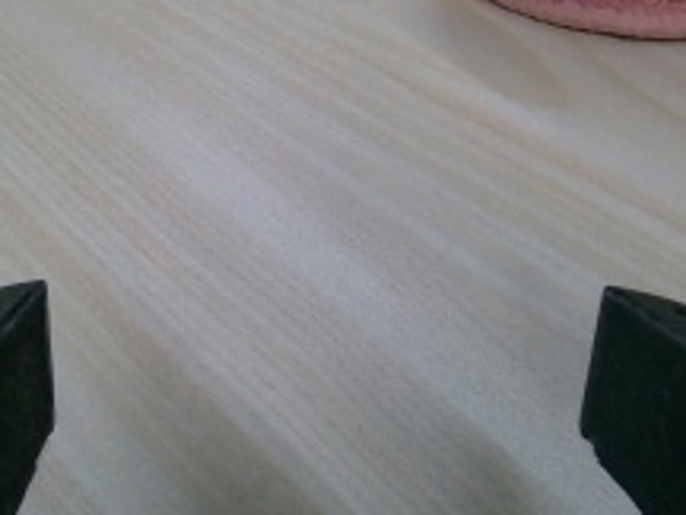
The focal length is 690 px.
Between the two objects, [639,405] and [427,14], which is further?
[427,14]

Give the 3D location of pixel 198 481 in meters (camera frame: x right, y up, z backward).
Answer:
(-0.026, -0.041, -0.122)

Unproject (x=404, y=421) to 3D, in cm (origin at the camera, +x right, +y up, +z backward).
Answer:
(1.1, -3.0, -12.9)

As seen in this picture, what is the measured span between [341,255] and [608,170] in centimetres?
6.2

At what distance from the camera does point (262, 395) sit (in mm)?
131

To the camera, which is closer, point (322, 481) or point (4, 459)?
point (4, 459)

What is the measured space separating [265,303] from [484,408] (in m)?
0.05

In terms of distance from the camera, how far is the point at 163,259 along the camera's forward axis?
14.4 centimetres

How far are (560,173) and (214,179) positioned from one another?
0.08 m

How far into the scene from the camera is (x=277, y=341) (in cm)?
13.6

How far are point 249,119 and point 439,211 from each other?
0.162 ft

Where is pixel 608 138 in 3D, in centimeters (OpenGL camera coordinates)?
(5.8, 2.6, -16.2)

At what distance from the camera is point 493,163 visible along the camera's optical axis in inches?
6.22

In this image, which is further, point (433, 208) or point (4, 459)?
point (433, 208)

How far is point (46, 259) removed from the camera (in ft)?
0.47

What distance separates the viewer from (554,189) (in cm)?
15.5

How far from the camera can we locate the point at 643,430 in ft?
0.29

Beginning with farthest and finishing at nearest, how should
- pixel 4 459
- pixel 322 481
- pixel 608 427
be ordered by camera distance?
pixel 322 481 > pixel 608 427 > pixel 4 459

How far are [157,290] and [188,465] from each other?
37mm

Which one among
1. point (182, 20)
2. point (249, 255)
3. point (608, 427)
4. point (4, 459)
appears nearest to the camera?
point (4, 459)

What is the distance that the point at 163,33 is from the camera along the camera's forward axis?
17.5 cm

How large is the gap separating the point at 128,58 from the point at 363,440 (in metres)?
0.11

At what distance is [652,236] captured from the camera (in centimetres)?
15.0
